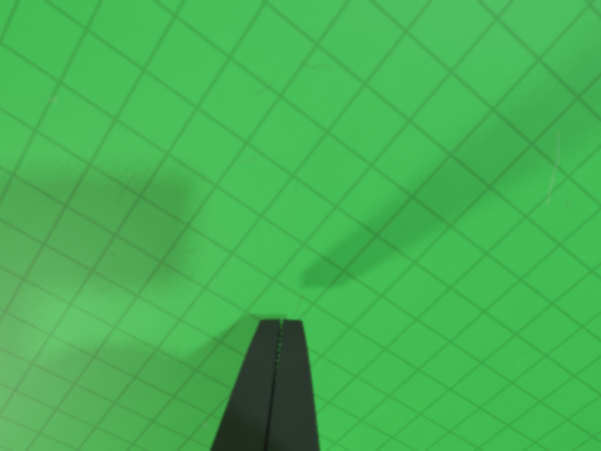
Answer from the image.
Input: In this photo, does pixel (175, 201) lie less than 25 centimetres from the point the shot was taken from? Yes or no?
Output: yes
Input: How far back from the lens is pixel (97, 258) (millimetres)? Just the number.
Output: 141
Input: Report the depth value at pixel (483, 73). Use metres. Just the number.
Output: 0.116
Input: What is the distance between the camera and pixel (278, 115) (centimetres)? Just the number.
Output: 12.1
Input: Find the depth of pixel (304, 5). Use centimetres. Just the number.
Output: 11.0
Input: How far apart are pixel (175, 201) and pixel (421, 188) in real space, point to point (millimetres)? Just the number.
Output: 72
